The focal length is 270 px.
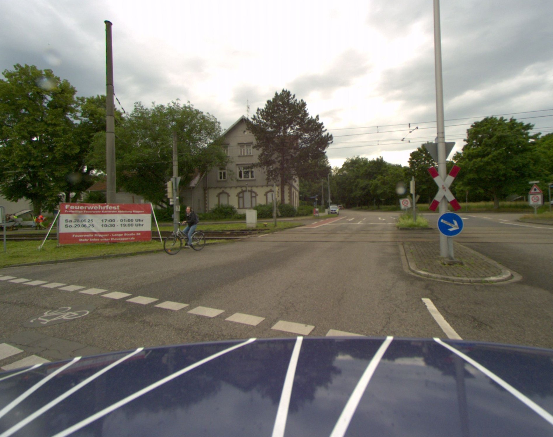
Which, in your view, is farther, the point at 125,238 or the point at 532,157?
the point at 532,157

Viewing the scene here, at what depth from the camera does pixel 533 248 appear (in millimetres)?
8845

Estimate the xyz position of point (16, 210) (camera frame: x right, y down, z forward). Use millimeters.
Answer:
(-46873, -1640, 53303)

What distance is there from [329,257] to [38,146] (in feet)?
152

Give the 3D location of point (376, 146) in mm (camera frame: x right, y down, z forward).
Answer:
(6005, -4272, 15051)

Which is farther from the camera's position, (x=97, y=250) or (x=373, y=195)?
(x=373, y=195)

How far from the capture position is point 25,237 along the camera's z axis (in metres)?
23.1

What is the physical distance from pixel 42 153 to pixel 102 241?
1439 inches

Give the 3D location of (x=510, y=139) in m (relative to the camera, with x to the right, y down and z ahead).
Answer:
(29.18, -9.77, 29.94)

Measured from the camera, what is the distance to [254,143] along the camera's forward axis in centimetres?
3935

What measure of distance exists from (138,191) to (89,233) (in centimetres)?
2366

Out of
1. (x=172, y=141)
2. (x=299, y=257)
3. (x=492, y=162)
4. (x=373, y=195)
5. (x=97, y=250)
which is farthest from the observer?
(x=373, y=195)

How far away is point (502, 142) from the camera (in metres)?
30.9

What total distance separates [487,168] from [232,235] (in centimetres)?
3389

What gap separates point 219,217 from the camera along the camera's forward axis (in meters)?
35.1

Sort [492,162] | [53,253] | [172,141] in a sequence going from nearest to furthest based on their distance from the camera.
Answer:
[53,253]
[172,141]
[492,162]

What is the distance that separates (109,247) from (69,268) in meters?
4.50

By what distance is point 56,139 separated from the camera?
38.2 meters

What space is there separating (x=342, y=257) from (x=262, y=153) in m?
33.0

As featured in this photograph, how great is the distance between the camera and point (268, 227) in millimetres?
20743

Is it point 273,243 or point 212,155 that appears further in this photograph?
point 212,155

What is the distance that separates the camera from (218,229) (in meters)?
21.4

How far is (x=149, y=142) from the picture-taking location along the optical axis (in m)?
30.1
